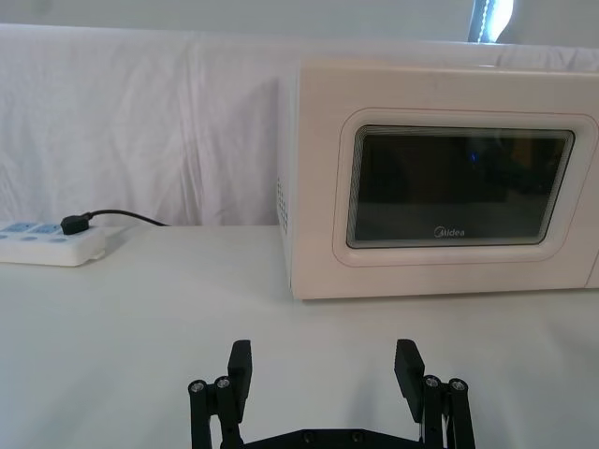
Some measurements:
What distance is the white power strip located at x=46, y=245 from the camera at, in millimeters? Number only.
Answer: 467
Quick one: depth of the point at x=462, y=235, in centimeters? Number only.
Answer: 39.7
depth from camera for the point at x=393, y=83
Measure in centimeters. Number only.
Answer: 31.6
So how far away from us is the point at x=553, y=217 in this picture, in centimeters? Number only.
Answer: 40.1
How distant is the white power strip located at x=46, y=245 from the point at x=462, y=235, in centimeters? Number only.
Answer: 50.3
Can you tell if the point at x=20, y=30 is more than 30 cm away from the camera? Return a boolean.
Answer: true
